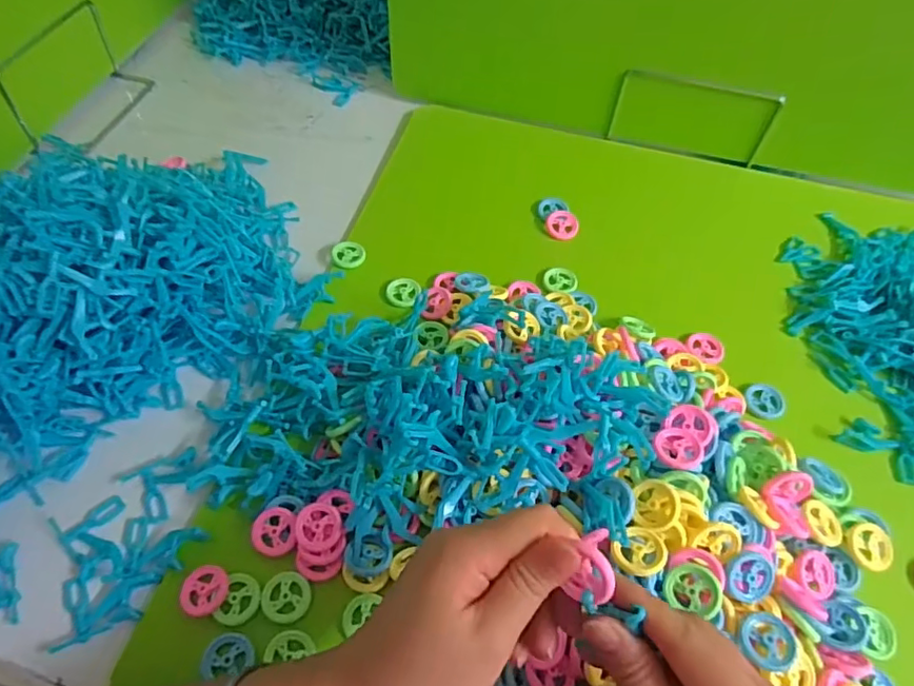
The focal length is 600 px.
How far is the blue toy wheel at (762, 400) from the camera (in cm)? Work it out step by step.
Edge pixels: (745, 402), (785, 402)
Actual span ≈ 3.1 cm
Span in the image = 785 − 745 = 40 px
Depth = focal length × actual span ÷ span in the image = 600 × 3.1 ÷ 40 = 46.5 cm
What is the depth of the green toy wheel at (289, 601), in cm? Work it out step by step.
Edge pixels: (286, 571), (286, 625)
Actual span ≈ 3.4 cm
Span in the image = 625 − 571 = 54 px
Depth = focal length × actual span ÷ span in the image = 600 × 3.4 ÷ 54 = 37.8 cm
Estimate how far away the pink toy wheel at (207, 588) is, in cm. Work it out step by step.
Edge pixels: (204, 565), (204, 617)
Actual span ≈ 3.2 cm
Span in the image = 617 − 565 = 52 px
Depth = focal length × actual span ÷ span in the image = 600 × 3.2 ÷ 52 = 36.9 cm
